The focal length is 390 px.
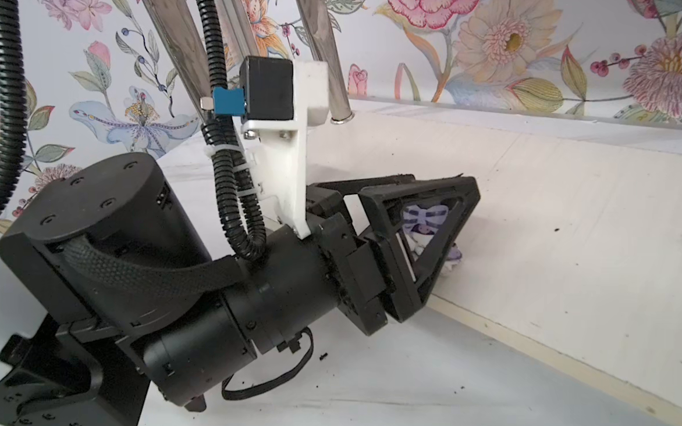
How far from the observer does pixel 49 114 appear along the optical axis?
0.64m

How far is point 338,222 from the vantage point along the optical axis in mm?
193

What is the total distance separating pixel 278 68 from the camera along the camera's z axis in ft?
0.66

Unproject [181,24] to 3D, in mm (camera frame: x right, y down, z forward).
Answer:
(-132, -145, 323)

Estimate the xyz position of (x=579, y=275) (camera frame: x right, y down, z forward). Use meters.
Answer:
(0.148, 0.037, 0.248)

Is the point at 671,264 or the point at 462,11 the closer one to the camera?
the point at 671,264

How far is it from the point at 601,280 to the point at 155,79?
2.565 feet

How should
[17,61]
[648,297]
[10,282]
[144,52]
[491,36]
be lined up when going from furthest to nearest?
[144,52]
[491,36]
[648,297]
[10,282]
[17,61]

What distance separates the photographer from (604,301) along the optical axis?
0.757 feet

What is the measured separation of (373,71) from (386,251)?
0.57m

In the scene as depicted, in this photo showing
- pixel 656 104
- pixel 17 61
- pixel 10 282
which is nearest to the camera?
pixel 17 61

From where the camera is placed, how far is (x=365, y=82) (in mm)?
731

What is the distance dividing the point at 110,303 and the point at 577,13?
556mm

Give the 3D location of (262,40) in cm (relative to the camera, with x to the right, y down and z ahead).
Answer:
(-17.2, -34.4, 84.7)

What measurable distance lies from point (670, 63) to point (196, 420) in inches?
23.18

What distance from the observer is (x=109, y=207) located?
0.472ft

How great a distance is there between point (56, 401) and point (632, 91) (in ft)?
2.01

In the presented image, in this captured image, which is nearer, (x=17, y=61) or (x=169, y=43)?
(x=17, y=61)

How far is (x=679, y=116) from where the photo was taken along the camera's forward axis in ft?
1.53

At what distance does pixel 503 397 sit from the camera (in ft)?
0.88

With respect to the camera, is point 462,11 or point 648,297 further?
point 462,11

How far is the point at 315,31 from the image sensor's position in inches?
17.33

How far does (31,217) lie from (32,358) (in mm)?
65
